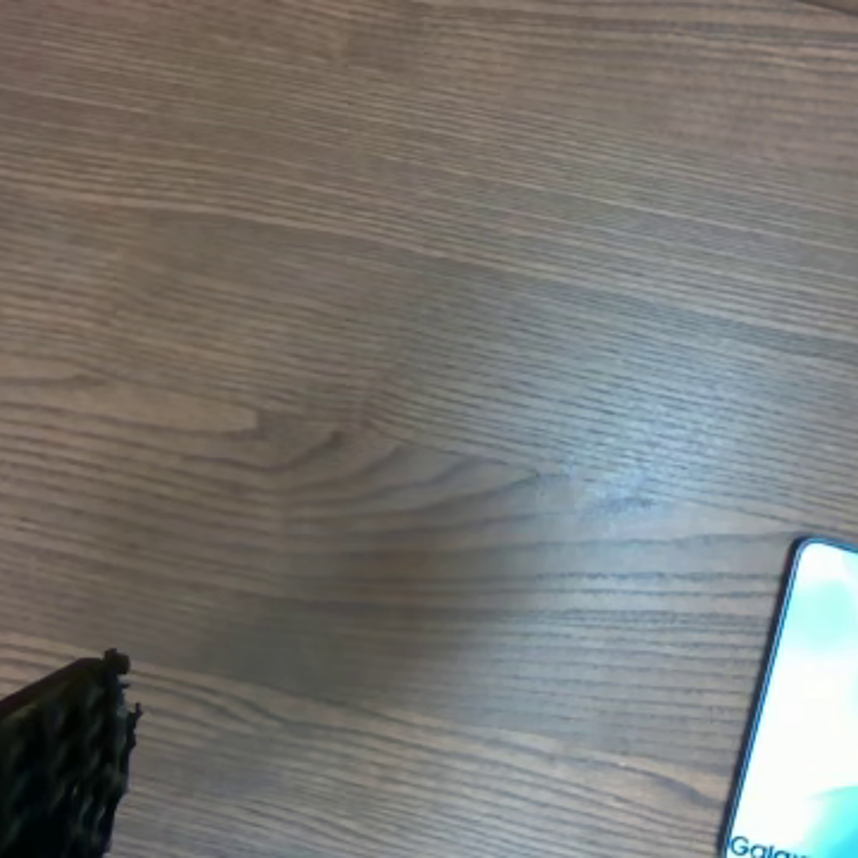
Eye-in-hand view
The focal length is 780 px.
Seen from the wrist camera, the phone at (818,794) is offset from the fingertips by 14.7 cm to the right.
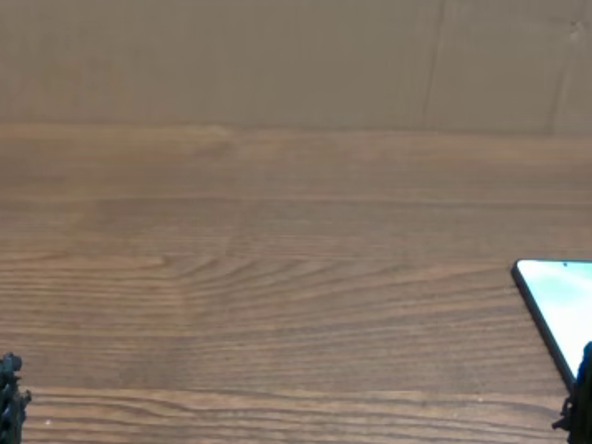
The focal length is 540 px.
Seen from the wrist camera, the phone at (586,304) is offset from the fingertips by 20.4 cm to the right.
